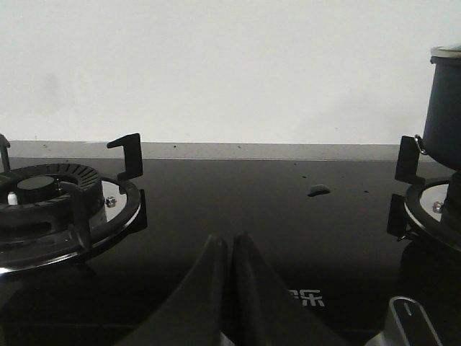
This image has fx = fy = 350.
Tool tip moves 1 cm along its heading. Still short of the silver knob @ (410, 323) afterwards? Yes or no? Yes.
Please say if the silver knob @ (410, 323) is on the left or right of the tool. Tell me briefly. My answer: right.
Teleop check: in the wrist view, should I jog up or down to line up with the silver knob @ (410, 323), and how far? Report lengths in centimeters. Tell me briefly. 5.1 cm down.
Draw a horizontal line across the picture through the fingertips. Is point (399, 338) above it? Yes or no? No.
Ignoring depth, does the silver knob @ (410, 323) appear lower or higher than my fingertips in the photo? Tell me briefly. In the photo, the silver knob @ (410, 323) appears lower than the fingertips.
